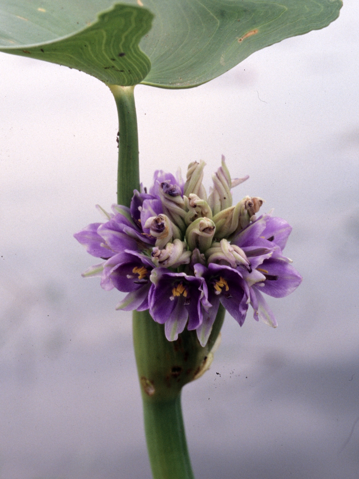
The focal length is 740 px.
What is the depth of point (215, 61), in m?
0.26
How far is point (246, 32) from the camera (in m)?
0.26
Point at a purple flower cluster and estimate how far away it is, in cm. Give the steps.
Position in the image: (193, 252)
Endpoints: (74, 235), (299, 275)
Size in pixels = sqrt((299 - 74)**2 + (275 - 235)**2) = 229 px
True size ~ 6.9 cm
Depth = focal length * true size / size in pixels = 740 * 6.9 / 229 = 22.3 cm
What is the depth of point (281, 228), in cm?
23.3
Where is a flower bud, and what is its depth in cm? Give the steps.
Position in the image: (222, 188)
Endpoints: (214, 215), (223, 155)
Size in pixels = sqrt((223 - 214)**2 + (215 - 155)**2) = 61 px
True size ~ 1.9 cm
Depth = focal length * true size / size in pixels = 740 * 1.9 / 61 = 23.0 cm
